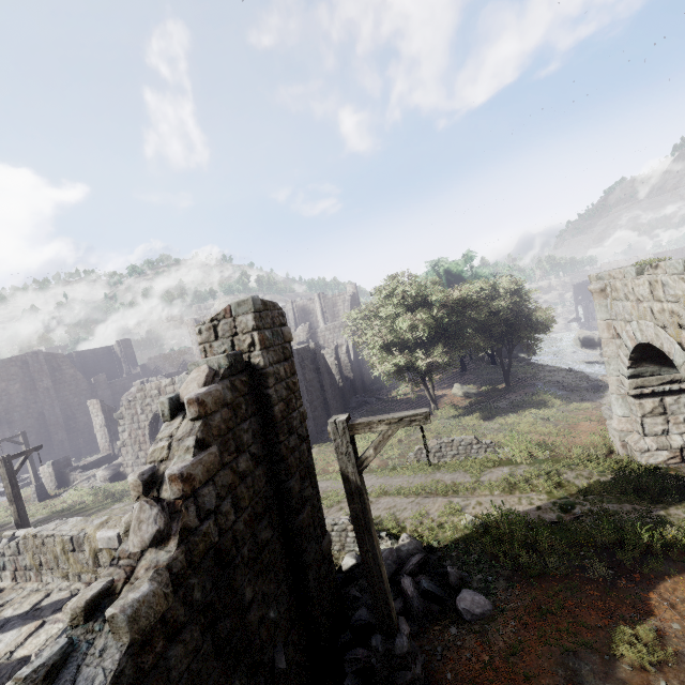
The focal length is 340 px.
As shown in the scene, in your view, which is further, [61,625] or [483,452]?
[483,452]

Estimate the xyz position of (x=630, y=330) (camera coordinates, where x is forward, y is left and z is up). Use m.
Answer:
(9.64, -8.12, 0.35)

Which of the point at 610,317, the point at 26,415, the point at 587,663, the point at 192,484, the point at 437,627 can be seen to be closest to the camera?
the point at 192,484

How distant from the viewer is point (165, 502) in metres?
4.22

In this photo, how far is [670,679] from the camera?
498 centimetres

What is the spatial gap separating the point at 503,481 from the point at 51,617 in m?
12.3

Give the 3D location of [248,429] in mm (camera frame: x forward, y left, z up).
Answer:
(5934, 1622, -1511)

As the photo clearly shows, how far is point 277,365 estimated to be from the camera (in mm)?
6828

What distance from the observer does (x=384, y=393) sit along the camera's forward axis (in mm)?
35156

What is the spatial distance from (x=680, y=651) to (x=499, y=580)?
2894mm

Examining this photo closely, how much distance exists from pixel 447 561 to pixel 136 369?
49.1 m

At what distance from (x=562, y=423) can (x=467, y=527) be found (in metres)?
9.14

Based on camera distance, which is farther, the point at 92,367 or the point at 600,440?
the point at 92,367

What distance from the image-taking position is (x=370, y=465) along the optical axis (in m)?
15.4

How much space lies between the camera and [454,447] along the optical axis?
13.9 metres

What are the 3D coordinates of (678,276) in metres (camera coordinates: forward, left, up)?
(7.27, -7.12, 1.40)

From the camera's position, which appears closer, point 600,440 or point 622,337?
point 622,337

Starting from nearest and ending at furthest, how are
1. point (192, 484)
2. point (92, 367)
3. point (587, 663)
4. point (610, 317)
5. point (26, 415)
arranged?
1. point (192, 484)
2. point (587, 663)
3. point (610, 317)
4. point (26, 415)
5. point (92, 367)

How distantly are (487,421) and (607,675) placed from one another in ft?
43.7

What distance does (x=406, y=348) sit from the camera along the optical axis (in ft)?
66.5

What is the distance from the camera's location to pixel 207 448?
485cm

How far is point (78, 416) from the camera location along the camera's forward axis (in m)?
39.2

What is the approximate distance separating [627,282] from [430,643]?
10109 mm
